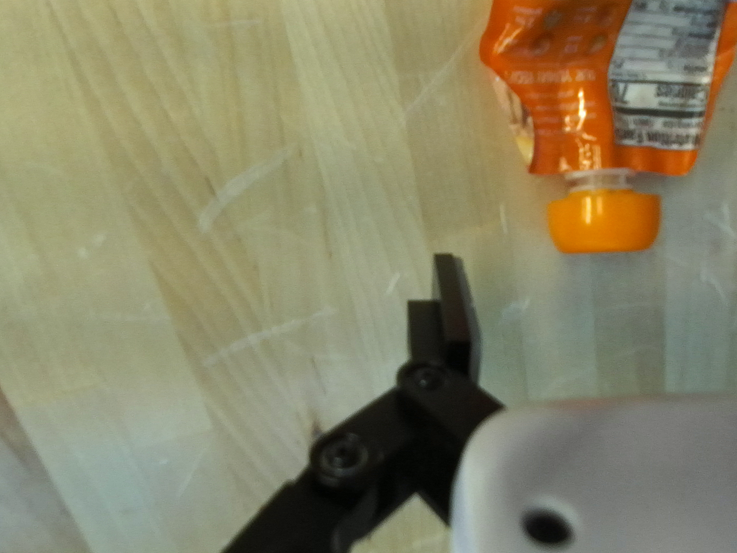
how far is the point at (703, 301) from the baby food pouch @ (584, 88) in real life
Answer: about 100 millimeters
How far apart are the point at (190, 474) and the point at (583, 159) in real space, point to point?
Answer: about 170 millimeters
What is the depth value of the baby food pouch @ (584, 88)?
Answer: about 162 millimeters
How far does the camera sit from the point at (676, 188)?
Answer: about 185 millimeters
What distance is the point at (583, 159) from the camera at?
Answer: about 162 millimeters
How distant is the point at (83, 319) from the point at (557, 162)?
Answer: about 153 millimeters
